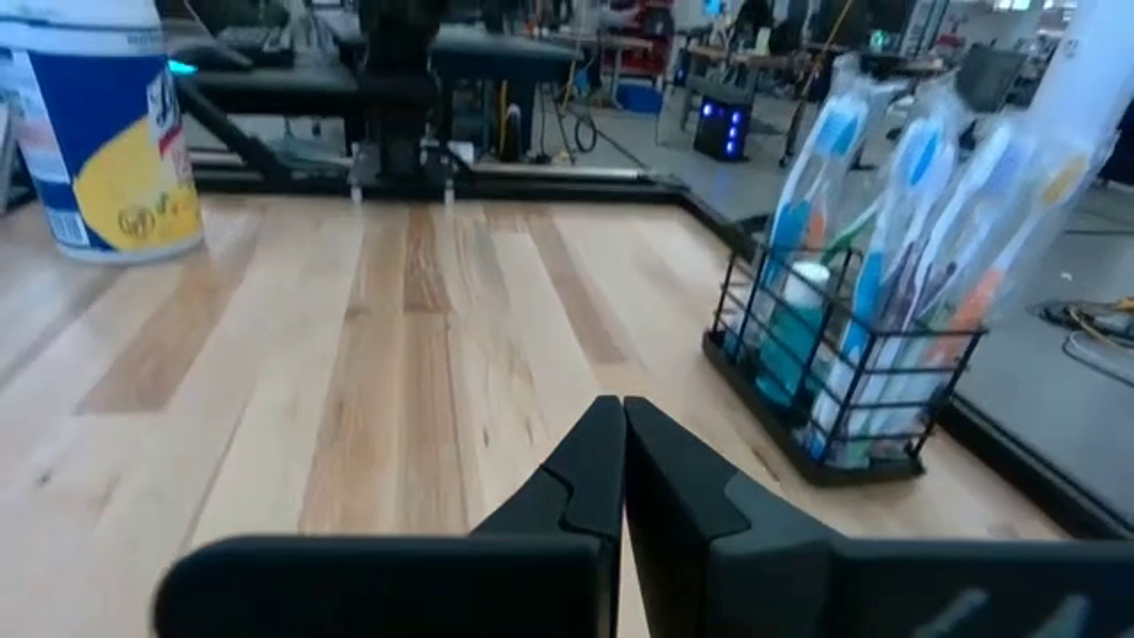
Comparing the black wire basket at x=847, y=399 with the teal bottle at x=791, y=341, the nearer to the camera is the black wire basket.
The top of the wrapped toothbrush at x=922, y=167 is 202 mm above the table.
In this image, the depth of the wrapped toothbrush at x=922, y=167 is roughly 280 mm.
